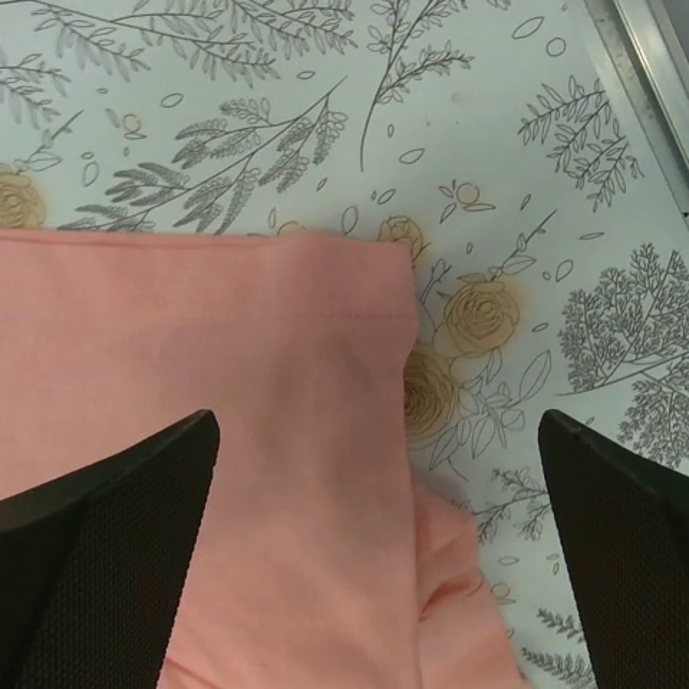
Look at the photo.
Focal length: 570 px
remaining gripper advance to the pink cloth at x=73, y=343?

Roughly 5.6 cm.

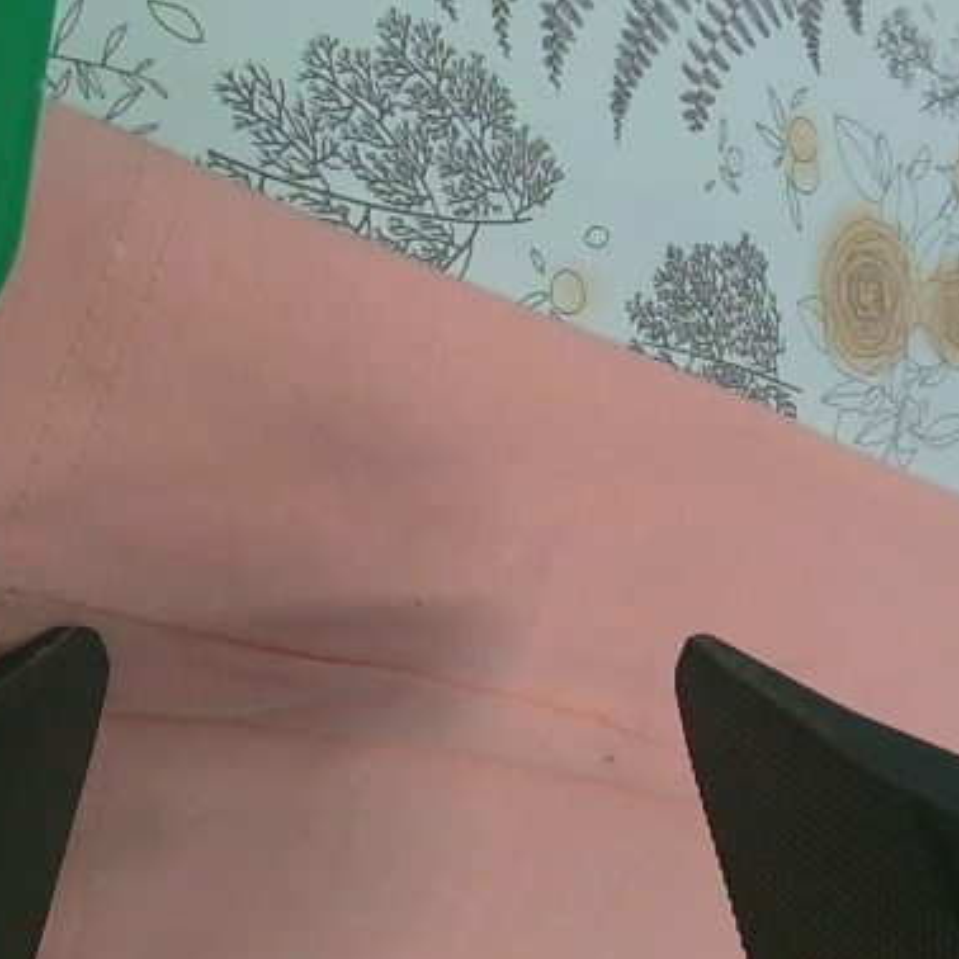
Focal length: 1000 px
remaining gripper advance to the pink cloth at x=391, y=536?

Roughly 3.1 cm.

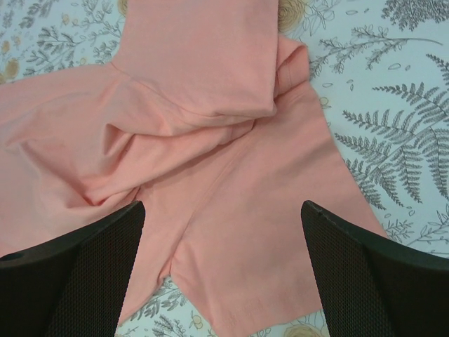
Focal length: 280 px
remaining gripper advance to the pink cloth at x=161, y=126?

Roughly 12.3 cm.

